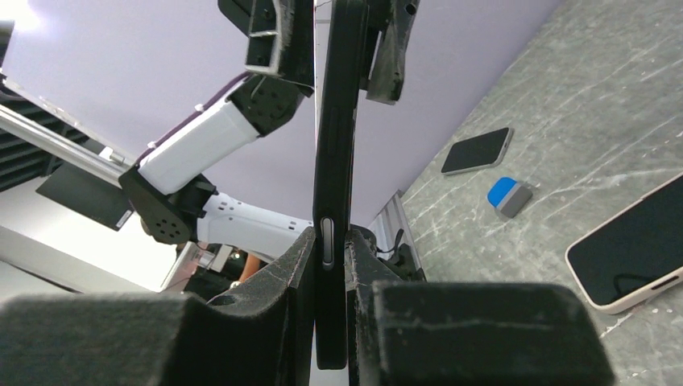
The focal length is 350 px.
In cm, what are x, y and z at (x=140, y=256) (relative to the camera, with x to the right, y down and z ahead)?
(-190.3, 60.2, 318.4)

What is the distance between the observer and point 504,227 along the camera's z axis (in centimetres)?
45.3

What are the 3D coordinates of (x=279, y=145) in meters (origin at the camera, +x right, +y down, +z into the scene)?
(-0.148, -0.099, 0.763)

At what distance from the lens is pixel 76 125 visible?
796 millimetres

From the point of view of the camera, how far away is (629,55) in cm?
42.0

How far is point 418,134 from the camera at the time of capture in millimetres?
756

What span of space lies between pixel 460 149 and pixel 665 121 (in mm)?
331

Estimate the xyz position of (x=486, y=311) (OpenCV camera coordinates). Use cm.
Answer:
(1.3, 1.1, 3.3)

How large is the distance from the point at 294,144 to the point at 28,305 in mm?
741

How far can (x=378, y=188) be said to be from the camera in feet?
2.68

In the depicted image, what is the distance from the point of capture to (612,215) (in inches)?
13.07

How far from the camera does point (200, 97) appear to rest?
757 millimetres

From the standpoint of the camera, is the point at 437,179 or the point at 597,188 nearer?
the point at 597,188

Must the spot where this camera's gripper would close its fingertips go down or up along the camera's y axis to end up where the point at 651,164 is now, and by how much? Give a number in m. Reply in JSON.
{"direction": "up", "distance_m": 0.044}

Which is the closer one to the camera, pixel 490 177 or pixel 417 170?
pixel 490 177

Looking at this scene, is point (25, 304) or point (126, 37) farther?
point (126, 37)

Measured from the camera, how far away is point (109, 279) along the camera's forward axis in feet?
9.84

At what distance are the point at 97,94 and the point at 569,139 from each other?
2.963ft

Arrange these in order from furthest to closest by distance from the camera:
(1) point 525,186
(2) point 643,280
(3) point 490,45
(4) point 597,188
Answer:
(3) point 490,45 → (1) point 525,186 → (4) point 597,188 → (2) point 643,280

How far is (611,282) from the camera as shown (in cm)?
28.9

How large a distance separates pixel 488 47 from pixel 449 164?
9.78 inches

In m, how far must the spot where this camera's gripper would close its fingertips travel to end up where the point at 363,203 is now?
0.69

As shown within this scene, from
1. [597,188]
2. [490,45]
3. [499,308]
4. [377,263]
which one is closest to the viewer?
[499,308]

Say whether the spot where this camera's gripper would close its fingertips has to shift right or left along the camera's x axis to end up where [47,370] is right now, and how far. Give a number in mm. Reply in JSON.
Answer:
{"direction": "left", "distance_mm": 20}

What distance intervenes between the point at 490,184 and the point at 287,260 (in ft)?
1.59

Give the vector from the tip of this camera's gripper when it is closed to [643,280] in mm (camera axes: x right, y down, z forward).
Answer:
(237, 51, 120)

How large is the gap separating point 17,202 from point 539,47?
4022 millimetres
